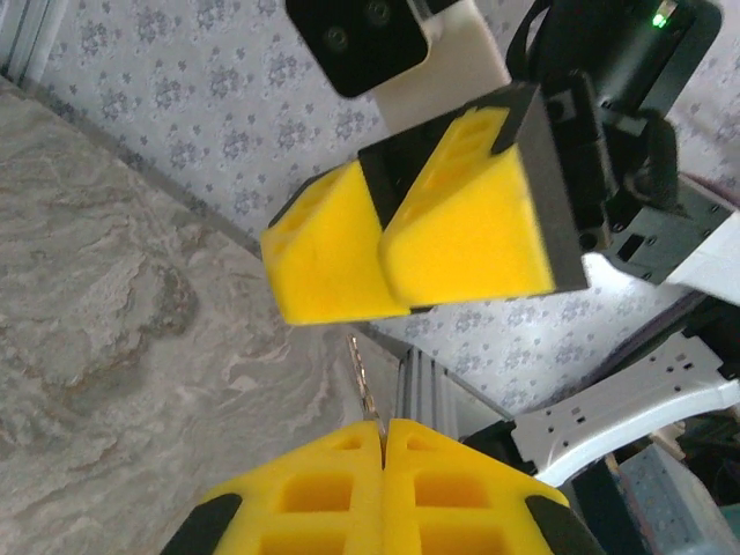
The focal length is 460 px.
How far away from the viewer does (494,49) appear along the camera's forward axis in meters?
0.16

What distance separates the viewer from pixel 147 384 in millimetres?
412

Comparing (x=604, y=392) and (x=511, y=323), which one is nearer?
(x=604, y=392)

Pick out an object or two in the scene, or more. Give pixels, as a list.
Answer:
- key (362, 377)

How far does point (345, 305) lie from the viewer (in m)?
0.13

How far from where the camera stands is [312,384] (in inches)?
21.86

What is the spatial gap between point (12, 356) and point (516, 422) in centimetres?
45.3

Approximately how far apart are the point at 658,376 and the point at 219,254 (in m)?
0.53

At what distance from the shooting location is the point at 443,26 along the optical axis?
0.16 meters

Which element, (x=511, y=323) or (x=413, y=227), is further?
(x=511, y=323)

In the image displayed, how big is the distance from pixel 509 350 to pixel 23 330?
67.3cm

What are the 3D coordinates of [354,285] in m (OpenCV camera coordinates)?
(-0.006, 0.002, 0.138)

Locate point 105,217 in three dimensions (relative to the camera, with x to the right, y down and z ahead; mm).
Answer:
(-317, -71, 529)

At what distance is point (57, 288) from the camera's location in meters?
0.42

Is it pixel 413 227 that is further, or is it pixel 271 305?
pixel 271 305

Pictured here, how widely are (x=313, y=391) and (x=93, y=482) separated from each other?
0.26 metres

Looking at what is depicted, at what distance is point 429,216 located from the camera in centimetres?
9.6

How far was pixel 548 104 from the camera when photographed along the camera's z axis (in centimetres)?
14.8
